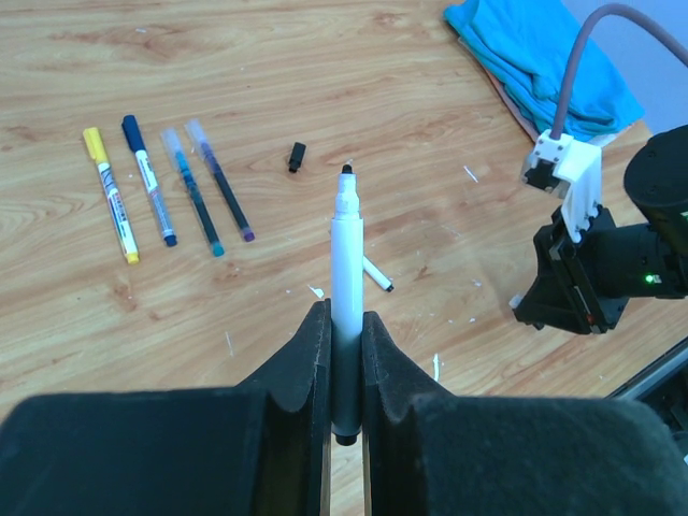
* **distant one of point (414,156), the white pen seen at (346,247):** point (414,156)
* **loose pen position in the image:** (376,274)
* **depth of the black cap seen at (297,157):** 44.0 cm
